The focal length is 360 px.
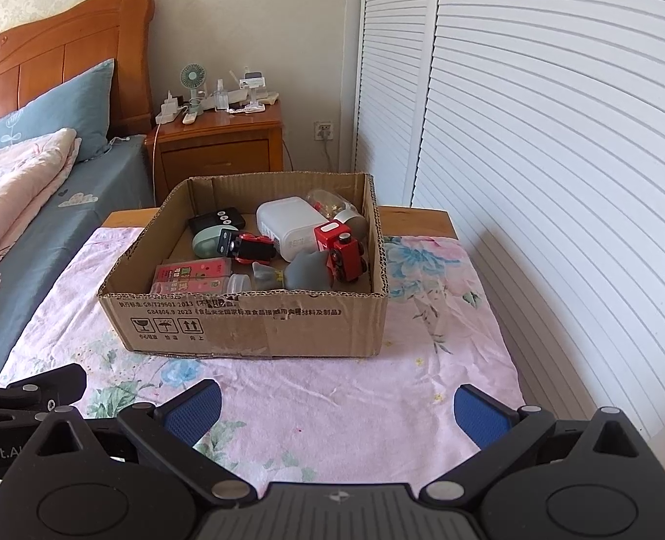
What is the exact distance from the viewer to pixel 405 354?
32.4 centimetres

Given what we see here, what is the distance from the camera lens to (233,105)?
4.205 feet

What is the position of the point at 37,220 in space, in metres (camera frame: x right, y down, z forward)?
(-0.776, -0.150, 0.713)

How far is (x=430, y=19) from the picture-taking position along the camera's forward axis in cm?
62.6

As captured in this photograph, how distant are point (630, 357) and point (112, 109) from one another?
1.60m

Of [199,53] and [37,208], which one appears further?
[199,53]

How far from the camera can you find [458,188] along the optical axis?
0.66m

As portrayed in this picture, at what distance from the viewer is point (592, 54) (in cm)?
27.5

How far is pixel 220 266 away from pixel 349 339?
0.547 feet

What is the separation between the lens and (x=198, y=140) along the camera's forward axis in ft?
3.61

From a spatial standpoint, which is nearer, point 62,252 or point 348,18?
point 62,252

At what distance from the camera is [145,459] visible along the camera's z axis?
66 millimetres

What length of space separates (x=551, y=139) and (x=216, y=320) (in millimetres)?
445

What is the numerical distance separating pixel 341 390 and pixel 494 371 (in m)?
0.14

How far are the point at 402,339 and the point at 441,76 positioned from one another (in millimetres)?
580

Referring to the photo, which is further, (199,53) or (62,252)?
(199,53)

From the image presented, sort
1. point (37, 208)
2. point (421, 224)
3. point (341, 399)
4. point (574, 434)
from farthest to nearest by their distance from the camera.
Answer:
point (37, 208) > point (421, 224) > point (341, 399) > point (574, 434)

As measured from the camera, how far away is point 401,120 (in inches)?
38.17

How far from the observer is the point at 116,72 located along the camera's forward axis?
1.03 metres

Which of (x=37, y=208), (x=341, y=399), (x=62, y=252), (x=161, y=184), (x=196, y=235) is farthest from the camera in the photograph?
(x=161, y=184)

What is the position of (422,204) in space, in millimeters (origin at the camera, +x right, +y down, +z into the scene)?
(212, -159, 840)

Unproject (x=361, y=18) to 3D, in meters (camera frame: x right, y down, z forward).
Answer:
(0.112, -1.035, 1.218)

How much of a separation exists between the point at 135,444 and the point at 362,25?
5.097ft
